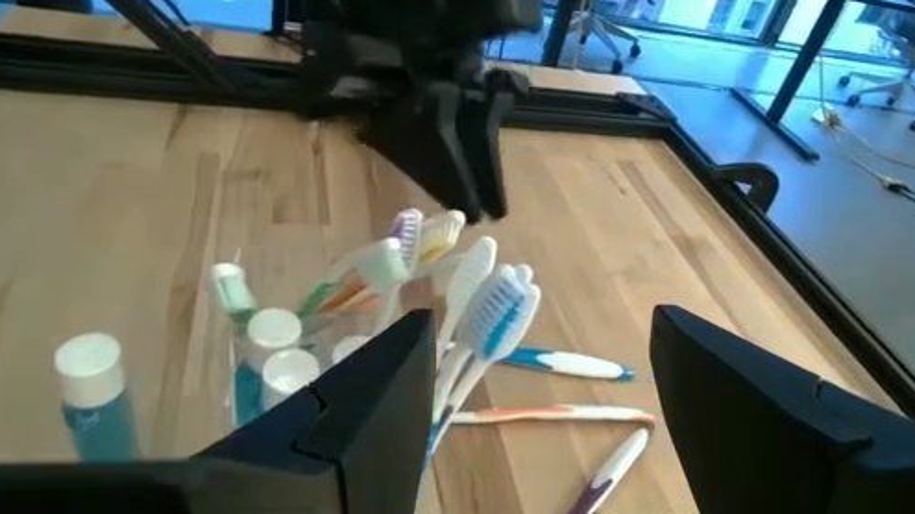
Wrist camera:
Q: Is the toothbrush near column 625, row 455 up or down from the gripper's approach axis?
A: down
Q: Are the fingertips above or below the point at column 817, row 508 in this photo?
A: above
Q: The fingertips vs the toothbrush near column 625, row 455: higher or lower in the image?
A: higher
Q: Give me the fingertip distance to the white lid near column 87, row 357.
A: 21.3 cm
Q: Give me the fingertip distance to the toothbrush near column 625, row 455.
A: 28.0 cm
